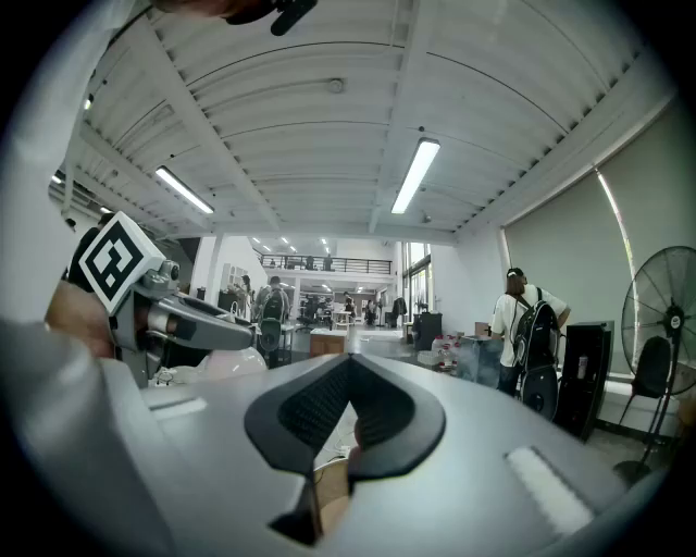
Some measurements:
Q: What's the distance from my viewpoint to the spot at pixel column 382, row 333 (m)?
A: 5.42
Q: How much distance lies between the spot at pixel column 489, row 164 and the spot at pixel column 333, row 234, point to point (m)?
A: 2.69
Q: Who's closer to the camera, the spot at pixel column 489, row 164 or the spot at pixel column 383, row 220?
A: spot at pixel column 489, row 164
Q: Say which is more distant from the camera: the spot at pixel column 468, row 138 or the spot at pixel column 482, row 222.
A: spot at pixel column 482, row 222
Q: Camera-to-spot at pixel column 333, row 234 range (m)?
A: 3.13
